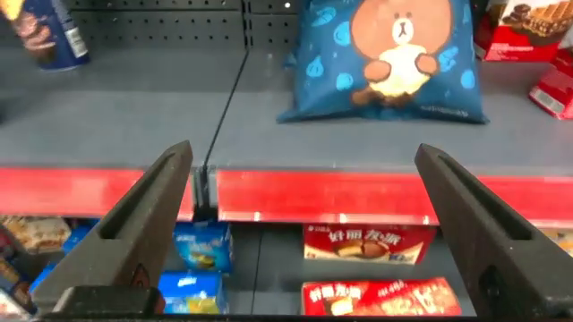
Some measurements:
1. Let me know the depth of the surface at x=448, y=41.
0.256 meters
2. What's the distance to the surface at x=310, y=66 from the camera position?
0.281 meters
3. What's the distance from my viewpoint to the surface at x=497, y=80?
0.381 meters
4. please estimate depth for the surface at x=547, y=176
0.238 meters
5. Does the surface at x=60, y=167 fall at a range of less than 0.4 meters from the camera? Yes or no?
yes
